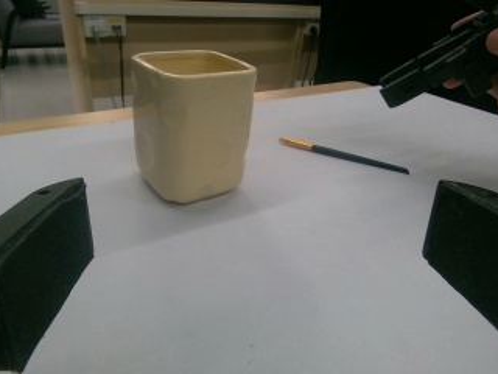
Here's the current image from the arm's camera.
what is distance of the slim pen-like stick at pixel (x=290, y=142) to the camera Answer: 0.42 m
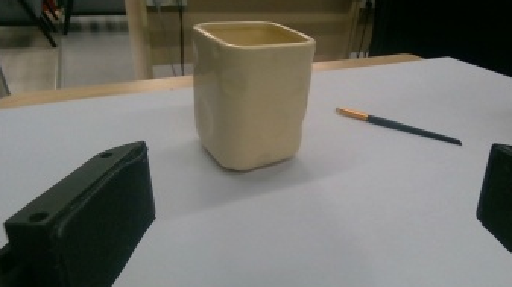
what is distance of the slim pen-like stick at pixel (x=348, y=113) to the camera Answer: 0.42 m
